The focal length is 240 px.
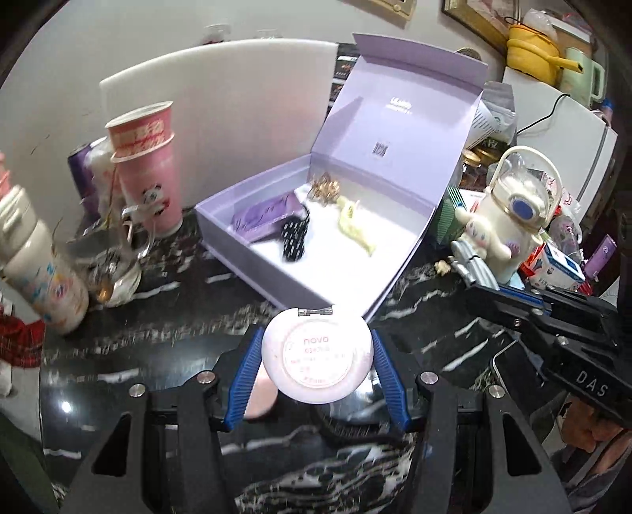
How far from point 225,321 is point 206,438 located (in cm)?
18.6

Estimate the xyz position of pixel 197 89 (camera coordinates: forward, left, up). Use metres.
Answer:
(0.223, 0.152, 0.230)

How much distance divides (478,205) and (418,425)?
0.29 meters

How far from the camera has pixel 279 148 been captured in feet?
1.13

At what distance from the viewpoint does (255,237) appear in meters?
0.29

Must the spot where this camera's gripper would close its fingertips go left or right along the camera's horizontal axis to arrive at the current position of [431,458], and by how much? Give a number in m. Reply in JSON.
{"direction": "right", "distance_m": 0.030}

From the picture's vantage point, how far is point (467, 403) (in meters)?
0.06

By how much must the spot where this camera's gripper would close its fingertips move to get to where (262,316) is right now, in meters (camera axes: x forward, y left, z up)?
(0.103, 0.052, -0.014)

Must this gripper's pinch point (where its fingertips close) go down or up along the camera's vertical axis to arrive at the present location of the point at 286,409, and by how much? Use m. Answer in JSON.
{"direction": "down", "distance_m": 0.083}

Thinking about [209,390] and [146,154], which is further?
[146,154]

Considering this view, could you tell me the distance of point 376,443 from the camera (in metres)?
0.16

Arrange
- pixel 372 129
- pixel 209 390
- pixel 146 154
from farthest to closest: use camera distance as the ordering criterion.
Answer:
pixel 372 129, pixel 146 154, pixel 209 390

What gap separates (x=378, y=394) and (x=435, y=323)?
4.28 inches

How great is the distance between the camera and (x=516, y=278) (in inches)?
12.02

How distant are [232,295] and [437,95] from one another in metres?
0.40

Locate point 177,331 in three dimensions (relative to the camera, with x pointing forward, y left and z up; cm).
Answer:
(21.0, 13.8, -6.4)

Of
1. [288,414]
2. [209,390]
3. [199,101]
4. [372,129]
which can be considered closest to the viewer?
[209,390]

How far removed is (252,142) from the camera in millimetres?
317

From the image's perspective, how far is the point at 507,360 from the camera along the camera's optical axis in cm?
20.2

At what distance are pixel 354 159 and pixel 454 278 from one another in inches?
9.00

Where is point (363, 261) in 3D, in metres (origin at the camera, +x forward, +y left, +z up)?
(0.295, -0.061, 0.008)

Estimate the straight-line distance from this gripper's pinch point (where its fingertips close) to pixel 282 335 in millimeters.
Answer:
23

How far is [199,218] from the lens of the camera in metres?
0.26

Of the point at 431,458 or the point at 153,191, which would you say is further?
the point at 153,191

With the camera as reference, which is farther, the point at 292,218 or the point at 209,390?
the point at 292,218

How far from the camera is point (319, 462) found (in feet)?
0.48

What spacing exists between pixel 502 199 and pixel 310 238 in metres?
0.25
